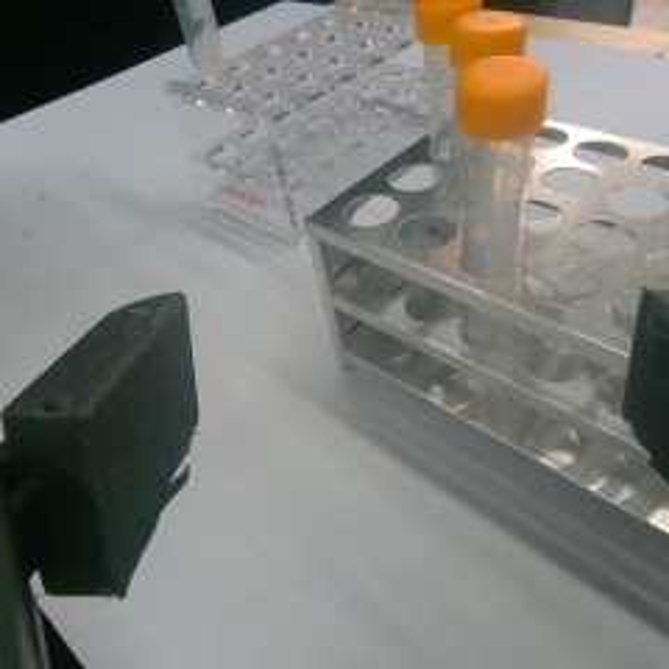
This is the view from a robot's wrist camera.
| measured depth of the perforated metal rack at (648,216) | 18.1 cm. |
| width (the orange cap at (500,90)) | 1.9 cm. |
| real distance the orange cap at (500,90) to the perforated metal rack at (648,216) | 7.7 cm. |
